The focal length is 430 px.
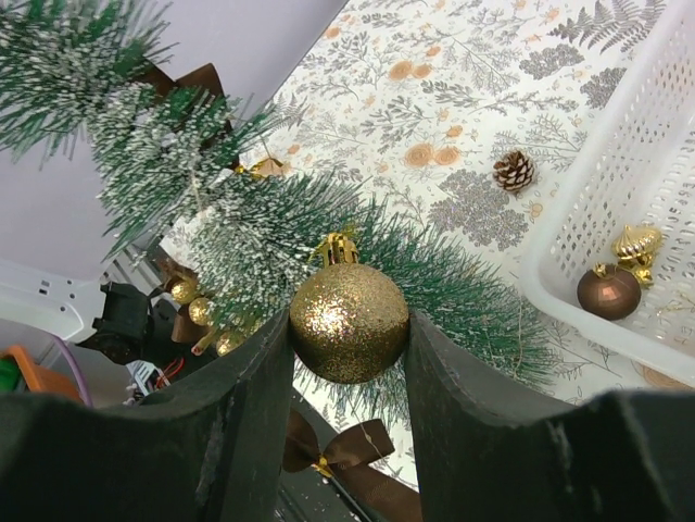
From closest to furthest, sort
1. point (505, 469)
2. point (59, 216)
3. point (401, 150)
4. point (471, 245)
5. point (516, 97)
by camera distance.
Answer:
point (505, 469)
point (471, 245)
point (516, 97)
point (401, 150)
point (59, 216)

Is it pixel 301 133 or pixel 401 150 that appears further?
pixel 301 133

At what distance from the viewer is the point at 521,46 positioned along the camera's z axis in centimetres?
56.8

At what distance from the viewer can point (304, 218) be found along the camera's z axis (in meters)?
0.177

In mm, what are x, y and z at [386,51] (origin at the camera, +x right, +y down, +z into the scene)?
(57, -355, 703)

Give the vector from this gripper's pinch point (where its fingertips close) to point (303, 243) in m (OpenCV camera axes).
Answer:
(-0.018, -0.029, 0.024)

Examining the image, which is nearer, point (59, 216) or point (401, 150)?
point (401, 150)

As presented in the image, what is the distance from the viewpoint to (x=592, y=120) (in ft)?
1.551

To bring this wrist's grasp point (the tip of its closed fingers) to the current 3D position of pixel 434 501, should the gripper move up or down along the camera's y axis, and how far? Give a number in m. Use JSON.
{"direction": "down", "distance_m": 0.020}

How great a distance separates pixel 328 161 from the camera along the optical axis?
65.5 centimetres

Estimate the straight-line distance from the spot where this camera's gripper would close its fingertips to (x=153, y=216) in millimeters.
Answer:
84

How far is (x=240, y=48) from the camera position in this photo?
2.661 ft

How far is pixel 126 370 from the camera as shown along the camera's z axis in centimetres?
67.1

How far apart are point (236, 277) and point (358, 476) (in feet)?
0.421

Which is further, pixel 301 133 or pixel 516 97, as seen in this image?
pixel 301 133

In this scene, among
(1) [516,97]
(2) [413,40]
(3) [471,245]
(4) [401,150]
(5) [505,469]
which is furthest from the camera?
(2) [413,40]

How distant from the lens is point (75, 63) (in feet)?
0.490

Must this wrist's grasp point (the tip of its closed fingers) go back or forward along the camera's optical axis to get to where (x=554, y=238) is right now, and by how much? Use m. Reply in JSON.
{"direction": "forward", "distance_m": 0.190}

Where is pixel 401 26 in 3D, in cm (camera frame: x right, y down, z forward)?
(8.3, -40.3, 71.2)

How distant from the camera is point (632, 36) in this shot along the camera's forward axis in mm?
494

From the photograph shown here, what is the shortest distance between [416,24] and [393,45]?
49 millimetres

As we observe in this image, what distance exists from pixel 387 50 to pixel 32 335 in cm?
81.9

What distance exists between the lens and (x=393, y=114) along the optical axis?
629mm

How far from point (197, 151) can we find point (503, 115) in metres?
0.474

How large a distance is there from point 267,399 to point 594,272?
0.359 m

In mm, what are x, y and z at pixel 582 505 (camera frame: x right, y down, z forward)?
(18, 18, 32)

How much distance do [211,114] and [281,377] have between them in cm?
11.3
